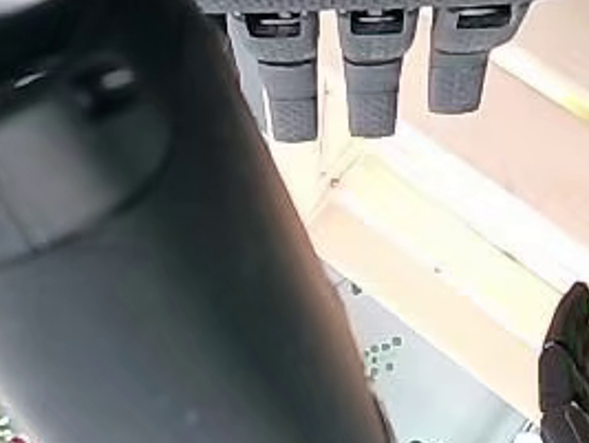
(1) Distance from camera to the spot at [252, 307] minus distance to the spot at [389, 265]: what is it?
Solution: Roughly -672 millimeters
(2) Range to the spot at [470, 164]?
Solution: Roughly 369 millimeters
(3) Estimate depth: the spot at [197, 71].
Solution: Roughly 60 millimeters
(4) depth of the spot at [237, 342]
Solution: Roughly 68 millimeters
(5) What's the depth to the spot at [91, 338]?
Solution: Roughly 62 millimeters
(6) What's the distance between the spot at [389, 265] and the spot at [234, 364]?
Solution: Roughly 680 millimeters
